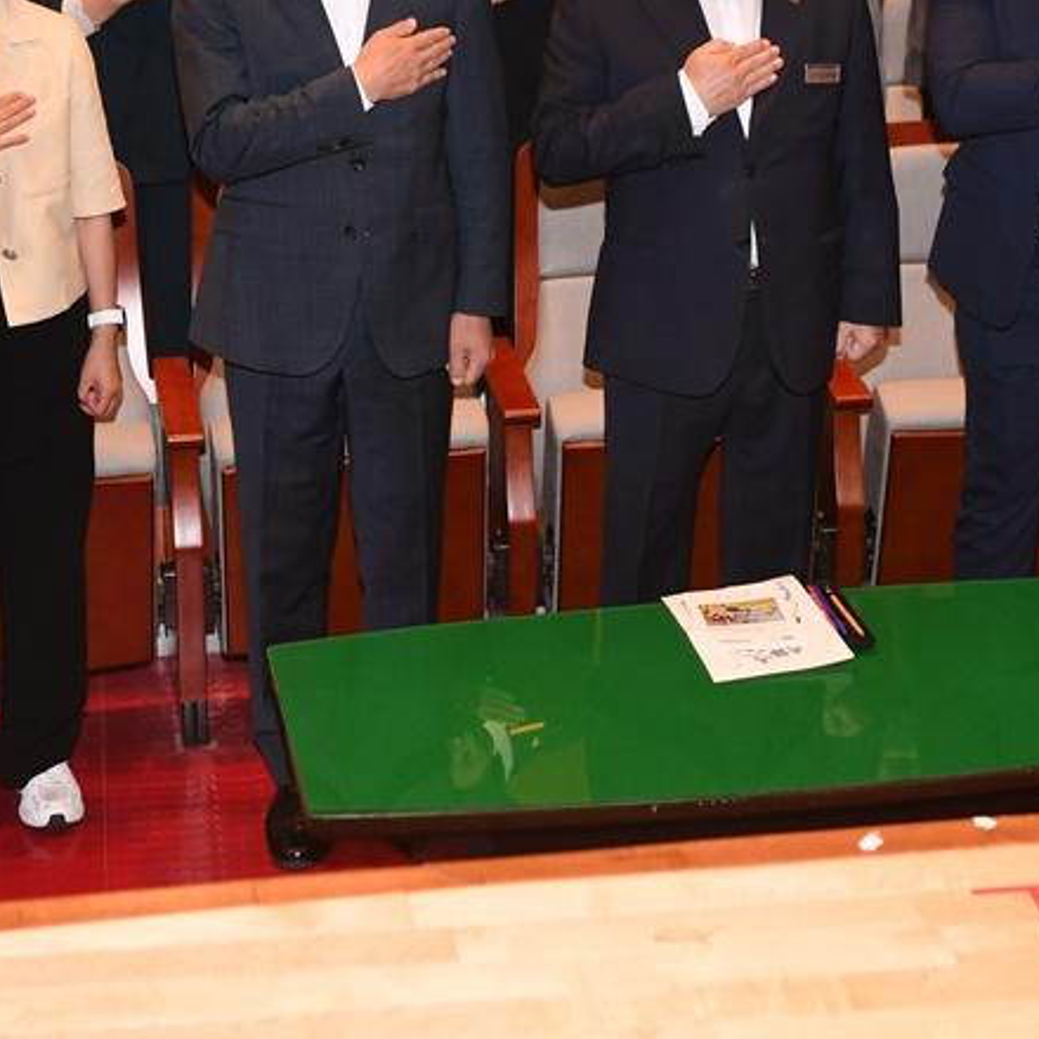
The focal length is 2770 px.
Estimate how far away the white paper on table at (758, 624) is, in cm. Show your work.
Endpoints: (662, 603), (852, 659)
Real size ≈ 26.6 cm
Size in the image = √((852 − 662)² + (659 − 603)²) = 198 px
Distance from the camera = focal length × real size / size in the image = 2770 × 26.6 / 198 = 372.1 cm
